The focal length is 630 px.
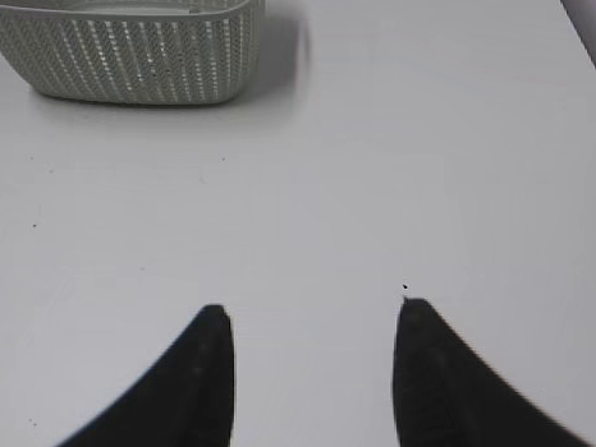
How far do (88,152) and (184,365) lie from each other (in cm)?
40.1

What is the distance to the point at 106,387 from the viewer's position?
35.2cm

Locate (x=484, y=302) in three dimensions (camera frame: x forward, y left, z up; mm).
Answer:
(377, -113, -48)

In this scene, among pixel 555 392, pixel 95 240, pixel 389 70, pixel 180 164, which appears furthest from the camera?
pixel 389 70

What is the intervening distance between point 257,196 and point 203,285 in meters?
0.078

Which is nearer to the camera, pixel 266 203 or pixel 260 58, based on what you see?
pixel 266 203

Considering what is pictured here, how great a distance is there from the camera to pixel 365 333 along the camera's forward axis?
366mm

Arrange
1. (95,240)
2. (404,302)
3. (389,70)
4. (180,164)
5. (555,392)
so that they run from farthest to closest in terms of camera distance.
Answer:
(389,70) > (180,164) > (95,240) > (404,302) > (555,392)

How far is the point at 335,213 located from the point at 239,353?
11.6 centimetres

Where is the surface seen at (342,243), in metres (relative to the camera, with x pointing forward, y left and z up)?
(0.406, -0.029, -0.013)

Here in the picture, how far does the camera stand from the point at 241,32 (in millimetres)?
435

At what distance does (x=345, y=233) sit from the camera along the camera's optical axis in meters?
0.410

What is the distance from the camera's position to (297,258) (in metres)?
0.400

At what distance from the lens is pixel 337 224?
416mm

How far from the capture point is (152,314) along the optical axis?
1.241 ft

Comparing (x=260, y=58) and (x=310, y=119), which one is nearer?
(x=310, y=119)

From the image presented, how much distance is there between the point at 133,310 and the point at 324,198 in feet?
0.471

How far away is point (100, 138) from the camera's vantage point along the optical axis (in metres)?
0.472

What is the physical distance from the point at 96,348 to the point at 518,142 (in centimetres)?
32.1

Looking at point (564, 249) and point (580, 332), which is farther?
point (564, 249)

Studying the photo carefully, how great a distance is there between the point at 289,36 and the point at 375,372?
1.032ft

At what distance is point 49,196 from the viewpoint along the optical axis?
0.439 metres

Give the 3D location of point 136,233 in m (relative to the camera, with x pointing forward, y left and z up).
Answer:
(0.416, 0.106, -0.006)
